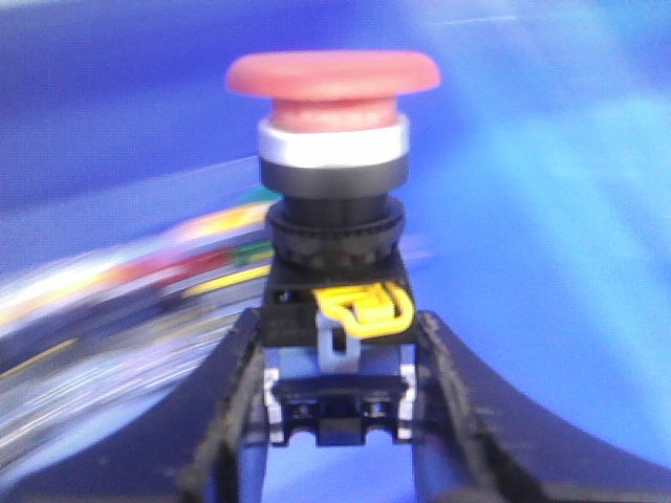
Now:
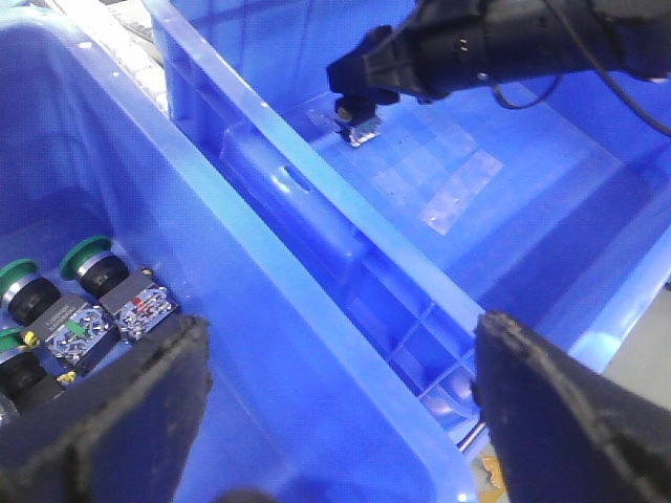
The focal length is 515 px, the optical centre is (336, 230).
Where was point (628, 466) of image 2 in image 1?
on the gripper
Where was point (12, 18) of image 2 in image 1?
out of view
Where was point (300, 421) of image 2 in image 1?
hidden
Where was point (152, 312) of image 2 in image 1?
hidden
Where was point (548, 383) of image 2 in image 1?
on the gripper
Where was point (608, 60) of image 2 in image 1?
out of view
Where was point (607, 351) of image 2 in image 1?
out of view
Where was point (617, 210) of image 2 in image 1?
out of view
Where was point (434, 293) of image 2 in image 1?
out of view
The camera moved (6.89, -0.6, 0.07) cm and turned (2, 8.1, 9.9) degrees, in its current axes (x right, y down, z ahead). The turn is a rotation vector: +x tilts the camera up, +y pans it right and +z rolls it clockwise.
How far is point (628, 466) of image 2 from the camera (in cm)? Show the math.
Same point in image 1: it moves with the camera, so can't triangulate
Estimated depth: about 6.5 cm
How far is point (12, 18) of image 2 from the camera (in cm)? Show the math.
Same point in image 1: out of view, so can't triangulate
Estimated depth: about 26.3 cm
